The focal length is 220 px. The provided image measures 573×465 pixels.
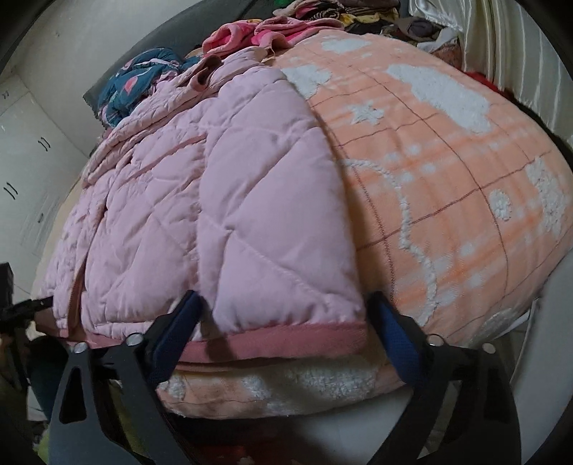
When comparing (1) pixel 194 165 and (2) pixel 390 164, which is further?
(1) pixel 194 165

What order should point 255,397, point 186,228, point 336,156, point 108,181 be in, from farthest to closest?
point 108,181 → point 336,156 → point 186,228 → point 255,397

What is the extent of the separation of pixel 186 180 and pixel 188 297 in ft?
0.308

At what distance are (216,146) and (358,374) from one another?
17.9cm

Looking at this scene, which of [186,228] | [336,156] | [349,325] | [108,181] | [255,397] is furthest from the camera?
[108,181]

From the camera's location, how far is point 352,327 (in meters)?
0.074

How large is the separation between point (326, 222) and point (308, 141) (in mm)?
61

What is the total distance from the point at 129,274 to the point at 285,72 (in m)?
0.363

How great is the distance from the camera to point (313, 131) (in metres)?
0.133

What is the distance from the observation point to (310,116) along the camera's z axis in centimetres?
14.6

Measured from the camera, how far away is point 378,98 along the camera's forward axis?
0.560ft

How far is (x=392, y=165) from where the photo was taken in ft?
0.427

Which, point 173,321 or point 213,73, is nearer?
point 173,321

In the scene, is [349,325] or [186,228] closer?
[349,325]

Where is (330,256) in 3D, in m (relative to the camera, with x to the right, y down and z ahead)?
(0.017, 0.008, 0.084)

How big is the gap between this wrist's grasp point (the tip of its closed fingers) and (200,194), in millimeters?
85

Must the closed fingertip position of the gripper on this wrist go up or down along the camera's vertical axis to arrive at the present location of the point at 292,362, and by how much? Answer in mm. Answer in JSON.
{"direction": "down", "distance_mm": 26}

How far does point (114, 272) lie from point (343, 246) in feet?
0.559

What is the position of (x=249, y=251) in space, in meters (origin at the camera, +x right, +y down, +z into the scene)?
(-0.015, 0.007, 0.094)

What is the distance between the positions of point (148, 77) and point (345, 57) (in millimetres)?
1248

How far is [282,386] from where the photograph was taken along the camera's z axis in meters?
0.093

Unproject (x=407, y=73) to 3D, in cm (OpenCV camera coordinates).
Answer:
(14.9, -19.7, 18.1)

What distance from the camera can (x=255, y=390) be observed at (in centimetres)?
9.7

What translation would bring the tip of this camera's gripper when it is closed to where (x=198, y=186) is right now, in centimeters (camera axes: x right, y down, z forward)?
(-6.1, -7.0, 1.2)

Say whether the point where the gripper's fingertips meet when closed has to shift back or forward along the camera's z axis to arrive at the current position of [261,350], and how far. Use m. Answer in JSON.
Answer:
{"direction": "back", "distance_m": 0.044}

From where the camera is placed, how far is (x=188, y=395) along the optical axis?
103 mm

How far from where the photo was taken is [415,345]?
0.061 m
